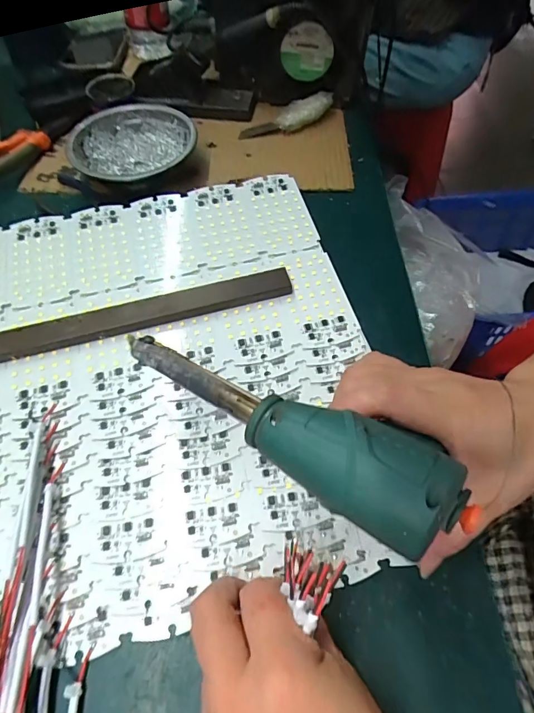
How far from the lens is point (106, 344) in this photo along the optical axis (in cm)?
31.1

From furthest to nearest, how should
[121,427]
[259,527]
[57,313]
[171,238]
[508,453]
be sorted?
[171,238], [57,313], [121,427], [259,527], [508,453]

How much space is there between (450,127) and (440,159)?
12.4cm

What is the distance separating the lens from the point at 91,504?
267mm

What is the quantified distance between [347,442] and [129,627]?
6.70 inches

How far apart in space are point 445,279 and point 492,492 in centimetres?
52.4

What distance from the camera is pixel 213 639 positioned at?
18.4 centimetres

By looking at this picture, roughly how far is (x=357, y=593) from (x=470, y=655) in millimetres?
64

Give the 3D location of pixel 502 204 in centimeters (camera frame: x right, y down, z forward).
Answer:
(63.4, -40.9, 117.3)

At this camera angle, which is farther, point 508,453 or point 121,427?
point 121,427

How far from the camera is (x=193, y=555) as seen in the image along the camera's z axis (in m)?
0.254

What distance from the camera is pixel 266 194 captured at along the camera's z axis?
385 mm

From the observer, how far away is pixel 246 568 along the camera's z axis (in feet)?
0.826

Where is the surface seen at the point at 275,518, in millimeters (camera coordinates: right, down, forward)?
(5, 97, 263)

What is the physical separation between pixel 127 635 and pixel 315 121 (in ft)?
1.706

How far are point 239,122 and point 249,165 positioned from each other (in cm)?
6.4

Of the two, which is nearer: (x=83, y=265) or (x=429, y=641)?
(x=429, y=641)

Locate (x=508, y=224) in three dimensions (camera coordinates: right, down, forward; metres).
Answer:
(0.675, -0.368, 1.217)

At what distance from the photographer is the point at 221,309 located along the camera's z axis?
32.4 cm

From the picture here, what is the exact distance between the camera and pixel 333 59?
0.477 m

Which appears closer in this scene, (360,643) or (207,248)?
(360,643)

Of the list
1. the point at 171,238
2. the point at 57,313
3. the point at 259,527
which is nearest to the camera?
the point at 259,527

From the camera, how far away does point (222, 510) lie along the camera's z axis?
266mm
